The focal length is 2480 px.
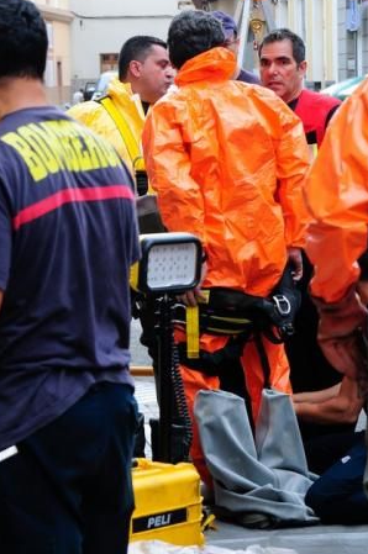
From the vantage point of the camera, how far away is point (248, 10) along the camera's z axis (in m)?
33.2

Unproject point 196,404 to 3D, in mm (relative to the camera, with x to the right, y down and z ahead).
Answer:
(51, 496, 9671)

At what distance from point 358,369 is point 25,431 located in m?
1.48

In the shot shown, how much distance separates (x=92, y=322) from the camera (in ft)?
17.2

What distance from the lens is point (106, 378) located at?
5327 millimetres

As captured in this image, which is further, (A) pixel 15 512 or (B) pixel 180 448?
(B) pixel 180 448

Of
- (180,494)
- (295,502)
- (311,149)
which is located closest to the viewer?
(180,494)

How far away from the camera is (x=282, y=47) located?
12.5 metres

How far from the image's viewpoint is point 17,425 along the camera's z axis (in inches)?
201

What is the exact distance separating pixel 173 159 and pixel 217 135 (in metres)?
0.26

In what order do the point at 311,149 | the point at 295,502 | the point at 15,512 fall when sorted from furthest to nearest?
1. the point at 311,149
2. the point at 295,502
3. the point at 15,512

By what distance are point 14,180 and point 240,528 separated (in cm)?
482

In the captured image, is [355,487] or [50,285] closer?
[50,285]

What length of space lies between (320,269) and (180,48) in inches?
166

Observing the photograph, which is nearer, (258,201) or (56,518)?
(56,518)

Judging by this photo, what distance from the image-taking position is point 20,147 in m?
5.08

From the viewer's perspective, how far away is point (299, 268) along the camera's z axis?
10635mm

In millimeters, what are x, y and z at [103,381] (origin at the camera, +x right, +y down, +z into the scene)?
(-174, 226, 5323)

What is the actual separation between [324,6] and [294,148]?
45.6 meters

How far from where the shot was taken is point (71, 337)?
17.0ft

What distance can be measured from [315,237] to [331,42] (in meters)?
47.2

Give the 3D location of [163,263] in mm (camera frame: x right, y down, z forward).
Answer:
(-66, -44, 7976)

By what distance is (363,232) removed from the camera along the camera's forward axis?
5.88 meters
